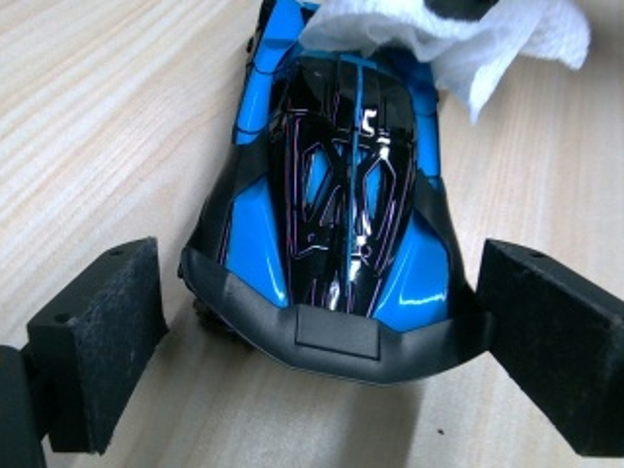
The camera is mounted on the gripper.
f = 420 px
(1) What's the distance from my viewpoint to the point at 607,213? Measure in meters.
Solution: 0.171 m
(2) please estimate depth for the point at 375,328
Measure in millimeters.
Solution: 79 mm
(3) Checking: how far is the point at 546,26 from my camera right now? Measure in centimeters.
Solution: 15.5 cm
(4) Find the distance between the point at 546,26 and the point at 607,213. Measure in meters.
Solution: 0.074 m
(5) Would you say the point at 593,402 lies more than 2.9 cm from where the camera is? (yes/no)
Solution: Yes
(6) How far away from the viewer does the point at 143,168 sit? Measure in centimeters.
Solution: 13.1 cm
